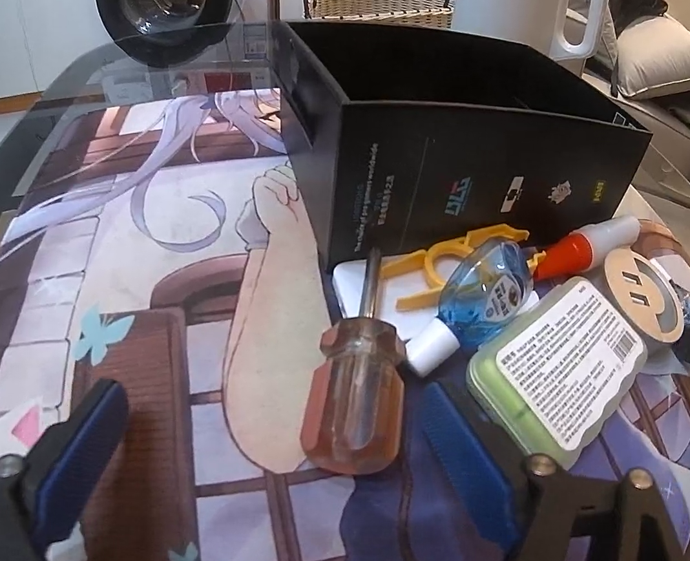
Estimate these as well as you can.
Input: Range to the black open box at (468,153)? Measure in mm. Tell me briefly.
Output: 139 mm or so.
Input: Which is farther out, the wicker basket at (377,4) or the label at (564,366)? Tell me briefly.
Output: The wicker basket is the more distant one.
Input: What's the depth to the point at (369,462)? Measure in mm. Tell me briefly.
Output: About 103 mm.
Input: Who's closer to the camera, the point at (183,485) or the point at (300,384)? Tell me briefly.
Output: Closer: the point at (183,485)
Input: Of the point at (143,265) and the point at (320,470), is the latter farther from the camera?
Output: No
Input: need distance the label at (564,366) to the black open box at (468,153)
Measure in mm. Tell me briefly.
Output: That's roughly 87 mm.
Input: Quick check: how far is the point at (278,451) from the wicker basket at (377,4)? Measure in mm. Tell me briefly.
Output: Around 1274 mm.
